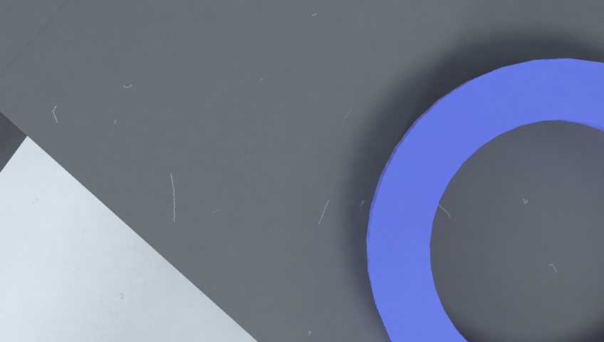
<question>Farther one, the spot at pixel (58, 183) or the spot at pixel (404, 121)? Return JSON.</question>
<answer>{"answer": "spot at pixel (58, 183)"}</answer>
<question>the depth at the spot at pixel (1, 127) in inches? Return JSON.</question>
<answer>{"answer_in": 34.5}</answer>
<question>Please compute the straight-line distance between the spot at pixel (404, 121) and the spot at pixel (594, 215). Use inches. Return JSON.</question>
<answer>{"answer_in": 2.5}</answer>
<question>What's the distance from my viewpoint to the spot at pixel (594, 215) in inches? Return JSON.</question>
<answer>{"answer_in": 27.6}</answer>
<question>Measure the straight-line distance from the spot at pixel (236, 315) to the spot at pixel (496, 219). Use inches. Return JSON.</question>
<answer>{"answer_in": 3.3}</answer>
